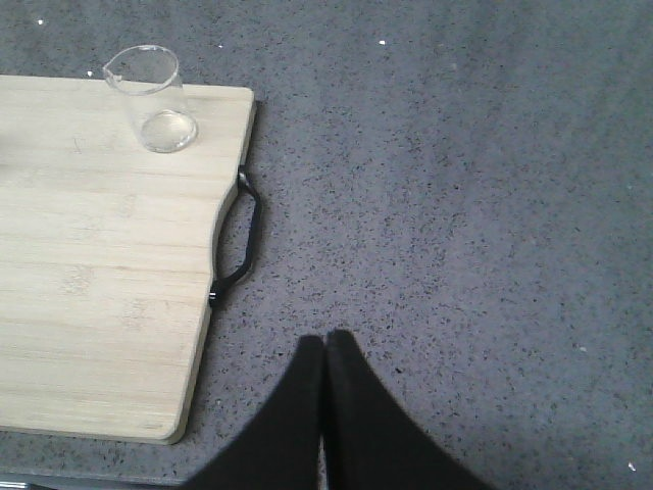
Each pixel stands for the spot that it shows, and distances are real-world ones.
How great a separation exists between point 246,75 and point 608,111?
0.315 metres

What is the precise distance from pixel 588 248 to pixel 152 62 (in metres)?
0.331

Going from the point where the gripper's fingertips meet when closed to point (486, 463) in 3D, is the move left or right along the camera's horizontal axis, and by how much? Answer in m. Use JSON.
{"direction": "right", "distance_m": 0.084}

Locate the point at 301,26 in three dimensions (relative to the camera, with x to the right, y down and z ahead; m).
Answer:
(-0.028, -0.205, 0.495)

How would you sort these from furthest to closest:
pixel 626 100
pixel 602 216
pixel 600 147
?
pixel 626 100, pixel 600 147, pixel 602 216

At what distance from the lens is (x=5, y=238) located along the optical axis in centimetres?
33.4

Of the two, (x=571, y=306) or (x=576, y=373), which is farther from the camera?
(x=571, y=306)

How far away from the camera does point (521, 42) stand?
47.9 cm

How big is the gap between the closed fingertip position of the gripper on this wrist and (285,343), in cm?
19.9

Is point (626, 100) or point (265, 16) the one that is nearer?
point (626, 100)

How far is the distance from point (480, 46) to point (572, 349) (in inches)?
11.76

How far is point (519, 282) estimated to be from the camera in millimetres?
337

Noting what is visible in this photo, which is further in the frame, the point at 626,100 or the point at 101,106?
the point at 626,100

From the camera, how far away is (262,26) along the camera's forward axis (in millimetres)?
495

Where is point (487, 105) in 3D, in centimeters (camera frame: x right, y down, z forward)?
(13.5, -11.0, 43.1)

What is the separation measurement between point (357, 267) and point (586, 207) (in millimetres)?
178

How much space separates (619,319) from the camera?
0.323 metres

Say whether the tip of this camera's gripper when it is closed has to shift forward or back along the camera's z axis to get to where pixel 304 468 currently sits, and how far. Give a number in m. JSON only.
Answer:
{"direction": "back", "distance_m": 0.051}

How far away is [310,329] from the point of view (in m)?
0.317

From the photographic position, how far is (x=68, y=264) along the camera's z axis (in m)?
0.322

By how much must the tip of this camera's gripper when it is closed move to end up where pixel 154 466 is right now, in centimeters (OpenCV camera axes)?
(-9.5, 9.2, 15.2)

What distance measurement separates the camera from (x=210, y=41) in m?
0.480

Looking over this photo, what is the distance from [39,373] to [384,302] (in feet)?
0.676

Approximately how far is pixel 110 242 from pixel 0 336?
8.1 centimetres

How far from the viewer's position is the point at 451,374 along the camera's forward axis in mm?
302

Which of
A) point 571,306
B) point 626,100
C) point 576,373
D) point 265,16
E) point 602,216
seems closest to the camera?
point 576,373

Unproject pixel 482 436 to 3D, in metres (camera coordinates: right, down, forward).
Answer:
(0.085, 0.113, 0.283)
